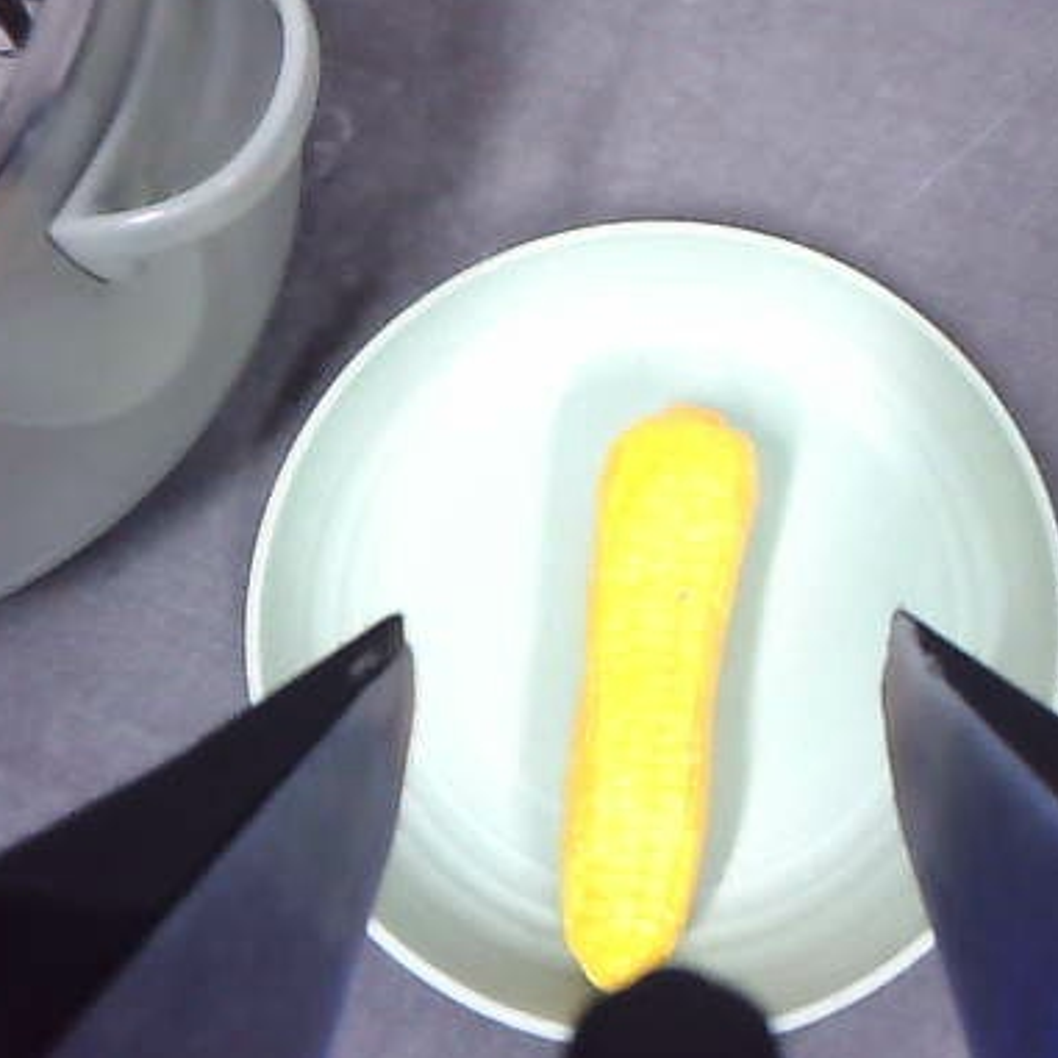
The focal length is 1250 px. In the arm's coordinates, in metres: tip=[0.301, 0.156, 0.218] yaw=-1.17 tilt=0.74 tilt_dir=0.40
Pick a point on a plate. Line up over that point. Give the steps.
Plate: at (429, 504)
Spot straight below the gripper: (645, 804)
Gap right in the image ≈ -0.057 m
Gap up in the image ≈ 0.075 m
Image right, in the arm's axes = (cos(yaw), sin(yaw)) = (cos(-1.17), sin(-1.17)) = (0.390, -0.921)
Image up, in the arm's axes = (-sin(yaw), cos(yaw)) = (0.921, 0.390)
Move = gap right × image right + gap up × image up = -0.057 × (0.390, -0.921) + 0.075 × (0.921, 0.390) = (0.047, 0.082) m
Target = tip + move = (0.301, 0.156) + (0.047, 0.082) = (0.348, 0.238) m
Length of the move = √(0.047² + 0.082²) = 0.095 m
Already lined up (within 0.02 m)? 0.095 ≥ 0.02, so no
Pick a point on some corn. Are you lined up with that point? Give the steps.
Corn: at (681, 476)
Spot straight below the gripper: (645, 804)
Gap right in the image ≈ 0.007 m
Gap up in the image ≈ 0.074 m
Image right, in the arm's axes = (cos(yaw), sin(yaw)) = (cos(-1.17), sin(-1.17)) = (0.390, -0.921)
Image up, in the arm's axes = (-sin(yaw), cos(yaw)) = (0.921, 0.390)
Move = gap right × image right + gap up × image up = 0.007 × (0.390, -0.921) + 0.074 × (0.921, 0.390) = (0.071, 0.022) m
Target = tip + move = (0.301, 0.156) + (0.071, 0.022) = (0.372, 0.178) m
Length of the move = √(0.071² + 0.022²) = 0.074 m
Lined up (within 0.02 m)? 0.074 ≥ 0.02, so no
